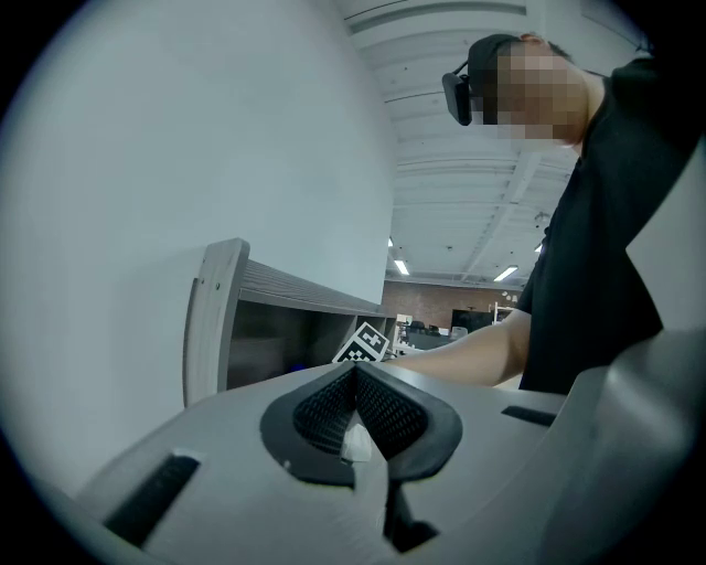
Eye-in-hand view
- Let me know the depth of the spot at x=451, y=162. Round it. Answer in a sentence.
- The distance between the lens and the spot at x=451, y=162 is 1.4 metres.
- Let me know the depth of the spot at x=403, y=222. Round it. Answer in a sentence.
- Relative to the camera, the spot at x=403, y=222 sits at a depth of 2.8 metres.
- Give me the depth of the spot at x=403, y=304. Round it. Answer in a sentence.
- Looking through the camera, the spot at x=403, y=304 is about 5.0 metres away.
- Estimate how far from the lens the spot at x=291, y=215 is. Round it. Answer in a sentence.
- The image puts the spot at x=291, y=215 at a depth of 0.4 metres.
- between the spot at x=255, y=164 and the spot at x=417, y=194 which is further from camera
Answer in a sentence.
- Between the spot at x=255, y=164 and the spot at x=417, y=194, the greater distance from the camera belongs to the spot at x=417, y=194.
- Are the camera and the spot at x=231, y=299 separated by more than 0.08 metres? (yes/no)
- yes
